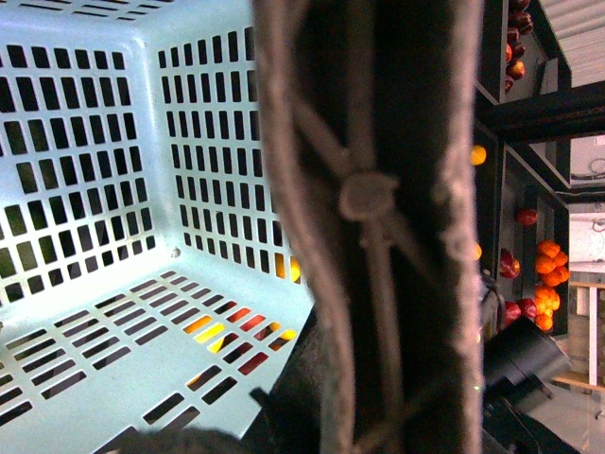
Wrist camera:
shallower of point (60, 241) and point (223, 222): point (60, 241)
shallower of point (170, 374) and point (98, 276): point (170, 374)
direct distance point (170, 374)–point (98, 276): 5 in
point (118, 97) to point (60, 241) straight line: 5 in
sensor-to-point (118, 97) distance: 12 in
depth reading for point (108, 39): 11 in
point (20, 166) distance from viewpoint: 10 in
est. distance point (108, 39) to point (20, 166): 4 in
